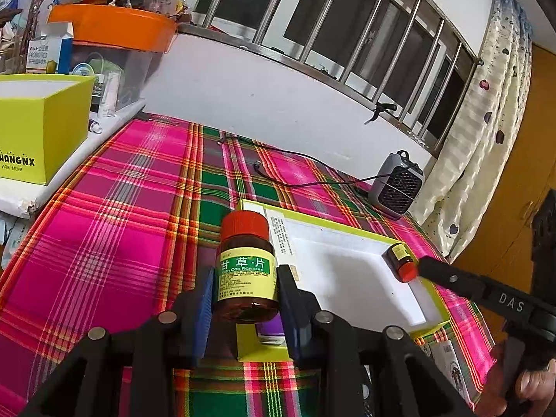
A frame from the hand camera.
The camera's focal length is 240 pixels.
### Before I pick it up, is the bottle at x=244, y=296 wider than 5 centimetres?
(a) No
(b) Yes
a

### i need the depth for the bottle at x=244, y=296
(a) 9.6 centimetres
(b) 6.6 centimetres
a

